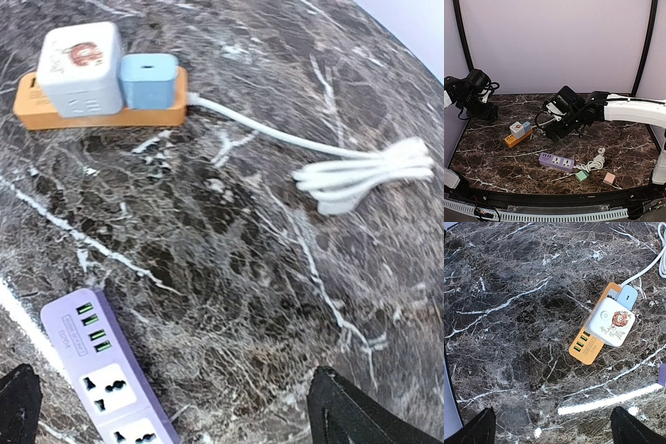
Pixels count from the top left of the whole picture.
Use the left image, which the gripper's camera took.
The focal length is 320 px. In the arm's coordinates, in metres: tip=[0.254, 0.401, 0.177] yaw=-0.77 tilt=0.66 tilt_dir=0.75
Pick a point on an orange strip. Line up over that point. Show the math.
Orange strip: pixel (165, 114)
Where the gripper would land: (168, 333)
Offset right in the image ≈ -0.003 m
Offset up in the image ≈ 0.184 m
Image right, in the arm's axes = (cos(yaw), sin(yaw)) = (cos(-0.77), sin(-0.77)) = (0.718, -0.696)
Image up, in the arm's axes = (-sin(yaw), cos(yaw)) = (0.696, 0.718)
Move = offset right × image right + offset up × image up = -0.003 × (0.718, -0.696) + 0.184 × (0.696, 0.718) = (0.126, 0.134) m
Target = tip + move = (0.254, 0.401) + (0.126, 0.134) = (0.380, 0.535) m
Length of the move = √(0.126² + 0.134²) = 0.184 m
Lined up before moving (within 0.02 m)? 0.184 ≥ 0.02, so no
